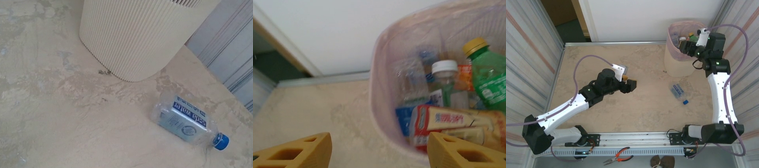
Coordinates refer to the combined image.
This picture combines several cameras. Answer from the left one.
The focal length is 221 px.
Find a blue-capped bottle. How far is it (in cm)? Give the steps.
Pixel: (185, 121)
Edges: (156, 103), (226, 145)
Apparent size = sqrt((226 - 156)^2 + (145 - 103)^2) = 82 px
Physical size: about 16.1 cm
Depth = focal length * physical size / apparent size = 221 * 16.1 / 82 = 43.4 cm
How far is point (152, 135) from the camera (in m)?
0.428
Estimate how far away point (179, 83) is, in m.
0.551
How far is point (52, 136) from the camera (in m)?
0.351
